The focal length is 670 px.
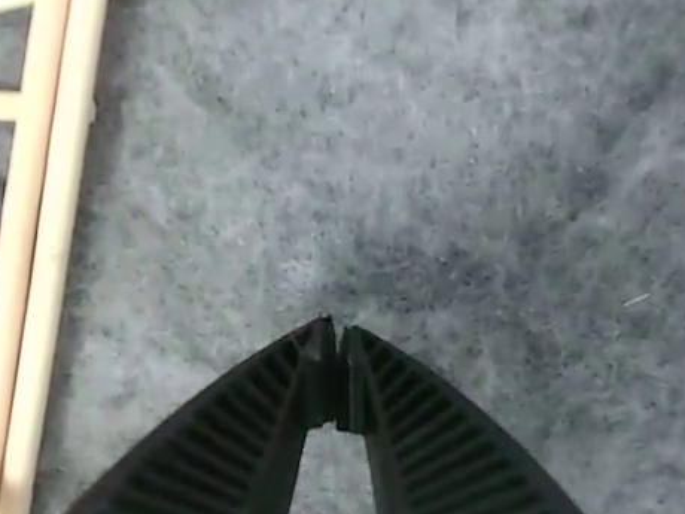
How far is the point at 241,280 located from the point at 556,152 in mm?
66

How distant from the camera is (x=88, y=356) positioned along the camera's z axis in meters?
0.134

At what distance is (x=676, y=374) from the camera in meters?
0.130

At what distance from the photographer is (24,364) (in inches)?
5.04

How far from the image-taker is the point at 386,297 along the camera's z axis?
13.1 centimetres

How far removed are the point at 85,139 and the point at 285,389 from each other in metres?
0.056

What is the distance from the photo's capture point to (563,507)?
0.082m

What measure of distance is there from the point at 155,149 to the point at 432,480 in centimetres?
8.0

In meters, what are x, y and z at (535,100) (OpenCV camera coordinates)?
(0.037, -0.030, 0.126)

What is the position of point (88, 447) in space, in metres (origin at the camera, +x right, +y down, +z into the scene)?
(-0.049, 0.037, 0.137)

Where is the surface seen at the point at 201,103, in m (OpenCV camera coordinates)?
(-0.027, -0.029, 0.128)

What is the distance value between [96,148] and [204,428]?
62mm

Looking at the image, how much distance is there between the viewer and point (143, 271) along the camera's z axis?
132 mm

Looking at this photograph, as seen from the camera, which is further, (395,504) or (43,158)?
(43,158)

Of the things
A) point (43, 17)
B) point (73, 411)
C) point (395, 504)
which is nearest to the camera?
point (395, 504)

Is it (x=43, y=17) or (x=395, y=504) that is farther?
(x=43, y=17)

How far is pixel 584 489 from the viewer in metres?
0.134

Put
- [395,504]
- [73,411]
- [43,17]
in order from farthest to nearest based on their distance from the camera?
[73,411] > [43,17] > [395,504]

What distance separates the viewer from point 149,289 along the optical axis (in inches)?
5.21

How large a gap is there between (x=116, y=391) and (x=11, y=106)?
2.23 inches

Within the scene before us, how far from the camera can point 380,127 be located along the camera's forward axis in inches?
5.02

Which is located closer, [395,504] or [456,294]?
[395,504]
